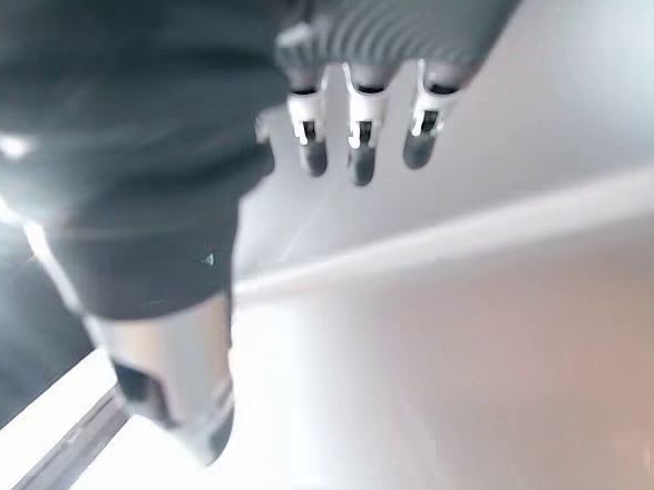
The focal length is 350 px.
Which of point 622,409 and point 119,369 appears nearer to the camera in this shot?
point 119,369

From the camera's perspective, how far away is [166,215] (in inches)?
2.74

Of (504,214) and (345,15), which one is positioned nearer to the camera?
(345,15)

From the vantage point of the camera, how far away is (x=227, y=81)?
6.4 cm

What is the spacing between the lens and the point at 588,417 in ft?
1.256

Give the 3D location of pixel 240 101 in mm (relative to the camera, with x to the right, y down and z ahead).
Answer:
(-17, -27, 68)

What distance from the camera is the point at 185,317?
8.9 cm

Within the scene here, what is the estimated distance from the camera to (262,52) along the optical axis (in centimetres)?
6.7

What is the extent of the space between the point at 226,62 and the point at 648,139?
21.54 inches

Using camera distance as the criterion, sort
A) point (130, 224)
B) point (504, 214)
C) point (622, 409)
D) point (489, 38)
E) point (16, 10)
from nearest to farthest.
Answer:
point (16, 10)
point (130, 224)
point (489, 38)
point (622, 409)
point (504, 214)

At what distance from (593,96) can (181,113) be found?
522 mm

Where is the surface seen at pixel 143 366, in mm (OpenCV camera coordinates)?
(-52, 34, 95)

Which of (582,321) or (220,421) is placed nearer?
(220,421)

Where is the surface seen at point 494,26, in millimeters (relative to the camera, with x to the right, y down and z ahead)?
(41, -54, 92)

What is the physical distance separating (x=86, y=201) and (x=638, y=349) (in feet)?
1.678

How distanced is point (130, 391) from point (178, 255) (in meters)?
0.053

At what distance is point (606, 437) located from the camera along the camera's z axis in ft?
1.205

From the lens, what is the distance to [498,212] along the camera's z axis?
1.775ft

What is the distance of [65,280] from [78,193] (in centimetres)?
2.3

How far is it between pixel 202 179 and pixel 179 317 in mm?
38

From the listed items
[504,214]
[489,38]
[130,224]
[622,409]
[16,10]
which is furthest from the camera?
[504,214]

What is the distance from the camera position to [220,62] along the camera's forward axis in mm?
62

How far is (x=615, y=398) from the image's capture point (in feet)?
1.239
